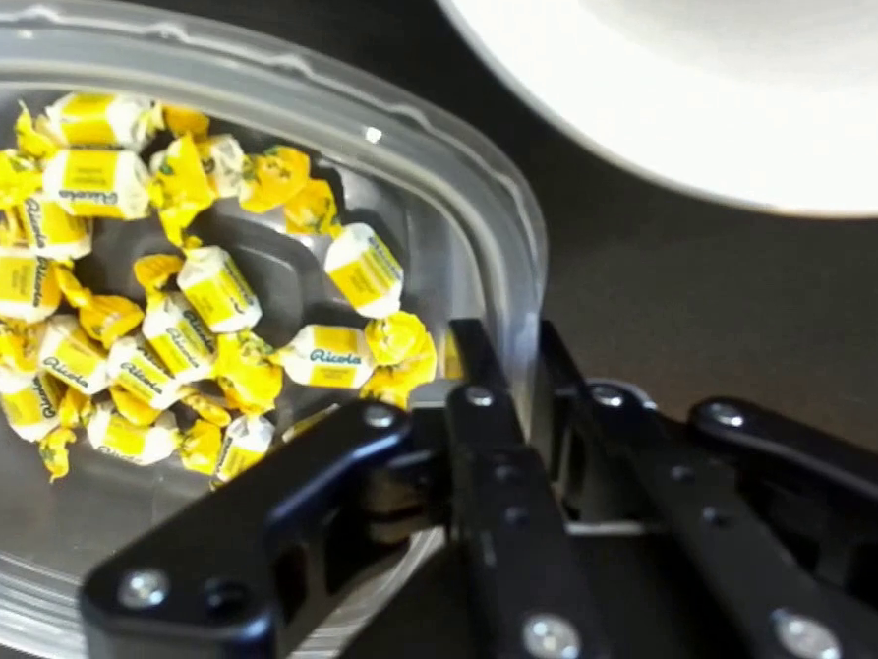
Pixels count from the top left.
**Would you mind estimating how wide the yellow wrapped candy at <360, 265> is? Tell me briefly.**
0.017 m

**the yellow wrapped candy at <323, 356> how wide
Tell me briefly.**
Just about 0.017 m.

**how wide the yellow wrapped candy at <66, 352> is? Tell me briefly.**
About 0.015 m.

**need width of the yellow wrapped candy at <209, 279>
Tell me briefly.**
It measures about 0.016 m.

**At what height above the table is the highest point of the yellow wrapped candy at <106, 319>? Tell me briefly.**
It reaches 0.019 m.

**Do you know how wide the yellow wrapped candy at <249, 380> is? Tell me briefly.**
I'd say 0.018 m.

